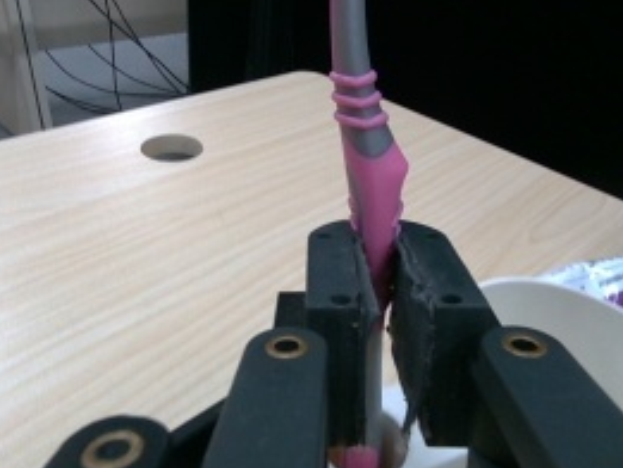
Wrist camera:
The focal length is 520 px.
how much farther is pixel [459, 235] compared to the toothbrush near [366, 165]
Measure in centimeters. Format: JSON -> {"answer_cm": 27.7}
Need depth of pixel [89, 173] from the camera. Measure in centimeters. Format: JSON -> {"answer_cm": 38.2}
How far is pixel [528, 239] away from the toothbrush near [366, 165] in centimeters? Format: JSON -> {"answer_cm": 32.0}
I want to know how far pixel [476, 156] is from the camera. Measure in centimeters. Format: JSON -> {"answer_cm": 48.0}
